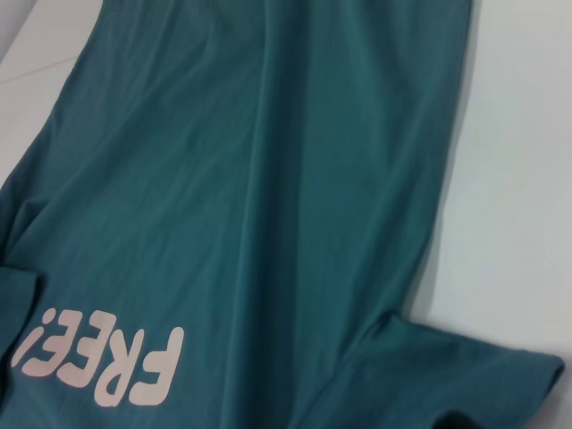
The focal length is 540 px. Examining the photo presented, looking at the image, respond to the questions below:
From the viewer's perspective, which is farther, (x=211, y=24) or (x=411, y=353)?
(x=211, y=24)

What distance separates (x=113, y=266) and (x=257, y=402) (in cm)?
18.5

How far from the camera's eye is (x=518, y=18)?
29.9 centimetres

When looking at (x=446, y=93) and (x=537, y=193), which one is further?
(x=446, y=93)

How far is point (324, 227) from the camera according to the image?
304mm

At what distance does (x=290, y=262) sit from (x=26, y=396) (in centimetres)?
23.0

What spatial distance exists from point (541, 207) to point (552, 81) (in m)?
0.070

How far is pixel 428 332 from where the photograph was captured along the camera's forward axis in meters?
0.240

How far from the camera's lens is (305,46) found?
15.92 inches

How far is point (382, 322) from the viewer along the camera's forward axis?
253mm

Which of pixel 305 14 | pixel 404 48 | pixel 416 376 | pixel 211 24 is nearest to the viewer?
pixel 416 376

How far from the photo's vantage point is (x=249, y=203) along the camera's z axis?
35.0cm

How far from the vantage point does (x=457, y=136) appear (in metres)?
0.285

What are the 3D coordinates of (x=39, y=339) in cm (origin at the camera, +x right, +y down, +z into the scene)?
(-19.0, 9.2, 41.3)

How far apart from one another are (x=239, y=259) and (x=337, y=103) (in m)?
0.119

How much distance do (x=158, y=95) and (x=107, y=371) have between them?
25.4cm

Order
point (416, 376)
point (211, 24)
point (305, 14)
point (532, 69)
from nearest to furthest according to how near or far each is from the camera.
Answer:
point (416, 376), point (532, 69), point (305, 14), point (211, 24)

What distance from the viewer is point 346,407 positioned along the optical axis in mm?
243

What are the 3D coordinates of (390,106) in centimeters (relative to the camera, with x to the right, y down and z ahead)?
(5.9, -6.6, 32.3)

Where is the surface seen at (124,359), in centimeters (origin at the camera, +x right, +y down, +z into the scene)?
(-10.7, 9.1, 35.0)

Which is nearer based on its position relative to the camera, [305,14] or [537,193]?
[537,193]

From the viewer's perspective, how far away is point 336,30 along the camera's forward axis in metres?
0.392

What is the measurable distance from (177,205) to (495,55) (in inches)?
9.19
